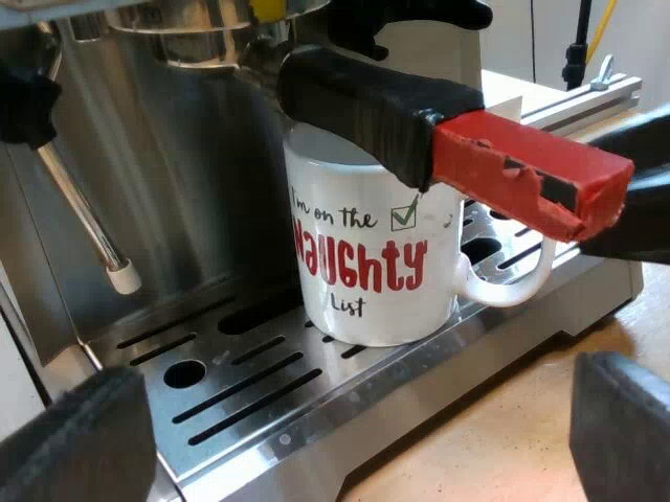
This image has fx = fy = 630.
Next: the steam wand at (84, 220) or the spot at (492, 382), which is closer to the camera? The steam wand at (84, 220).
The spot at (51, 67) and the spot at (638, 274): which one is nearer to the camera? The spot at (51, 67).
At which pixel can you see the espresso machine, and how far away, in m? (177, 157), 0.308 metres
